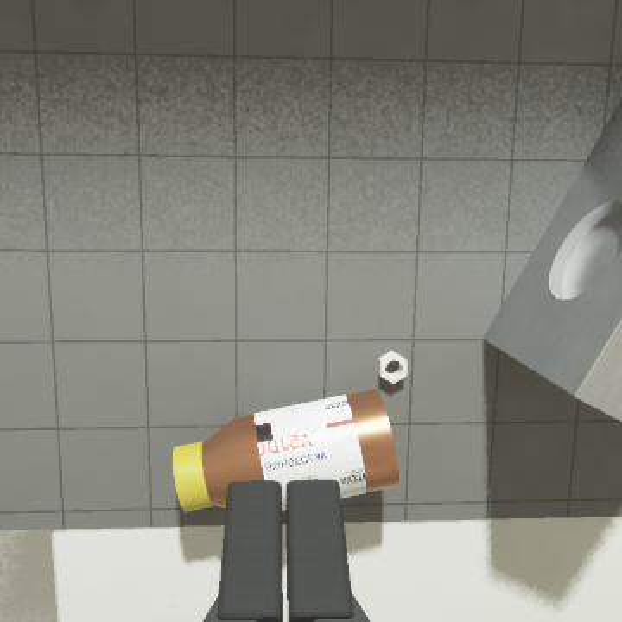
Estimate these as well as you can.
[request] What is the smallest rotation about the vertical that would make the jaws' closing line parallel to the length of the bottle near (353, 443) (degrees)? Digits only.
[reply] 10
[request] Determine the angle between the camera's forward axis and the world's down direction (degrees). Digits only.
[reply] 12
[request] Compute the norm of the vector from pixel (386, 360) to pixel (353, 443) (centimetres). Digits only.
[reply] 5.1
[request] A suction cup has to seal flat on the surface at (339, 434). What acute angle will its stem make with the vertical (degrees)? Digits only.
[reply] 36
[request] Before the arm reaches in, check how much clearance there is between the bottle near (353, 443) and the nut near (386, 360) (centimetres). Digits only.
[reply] 0.8
